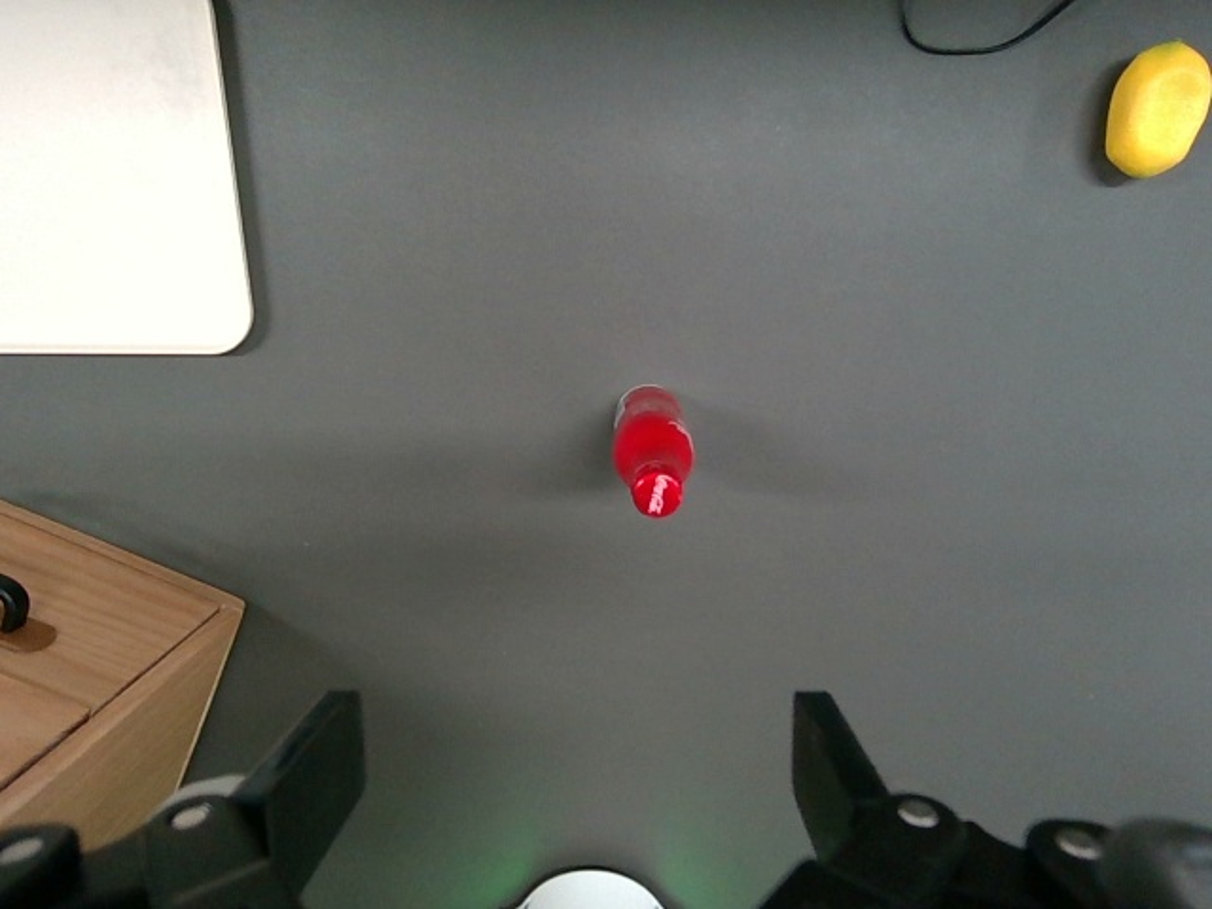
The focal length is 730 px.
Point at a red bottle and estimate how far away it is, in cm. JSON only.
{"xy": [654, 449], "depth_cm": 43.6}
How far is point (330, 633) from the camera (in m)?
0.636
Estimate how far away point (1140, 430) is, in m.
0.586
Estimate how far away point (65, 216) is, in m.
0.540
